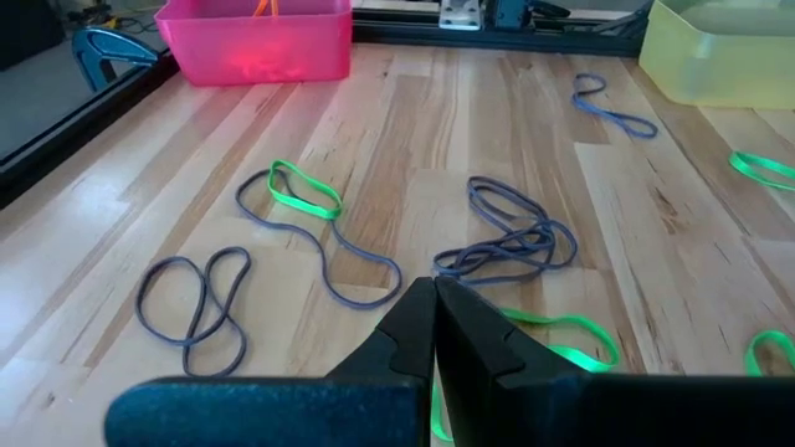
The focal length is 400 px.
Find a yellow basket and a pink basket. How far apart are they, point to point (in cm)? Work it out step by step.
Yellow basket: at (718, 44), depth: about 34.2 cm
Pink basket: at (236, 49), depth: about 38.6 cm
Gap in the image plane: about 43.2 cm
Depth gap = 38.6 - 34.2 = 4.4 cm
Distance = sqrt(gap in the image plane^2 + depth gap^2) = sqrt(43.2^2 + 4.4^2) = 43.4 cm
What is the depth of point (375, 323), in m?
0.212
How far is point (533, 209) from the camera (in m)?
0.278
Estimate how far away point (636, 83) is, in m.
0.423
